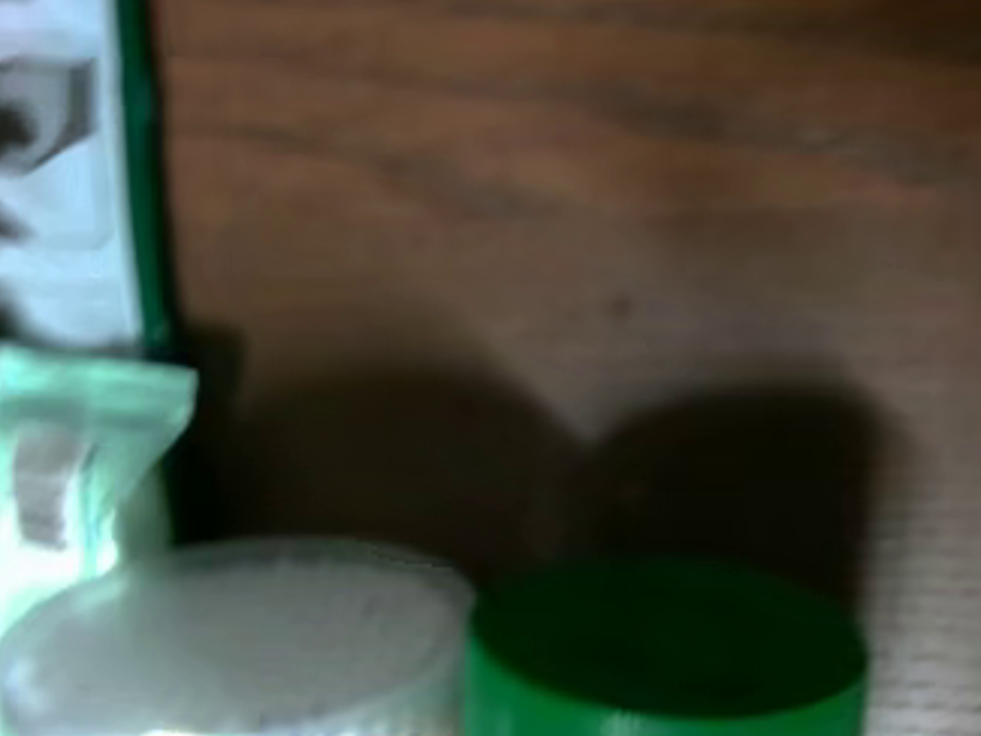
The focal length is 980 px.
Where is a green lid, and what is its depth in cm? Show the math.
Location: (668, 671)
Edge pixels: (465, 696), (859, 731)
Apparent size = √((859 − 465)² + (731 − 696)²) = 396 px
True size ≈ 5.8 cm
Depth = focal length × true size / apparent size = 980 × 5.8 / 396 = 14.4 cm
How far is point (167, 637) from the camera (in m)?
0.167
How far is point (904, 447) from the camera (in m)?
0.176
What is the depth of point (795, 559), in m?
0.187
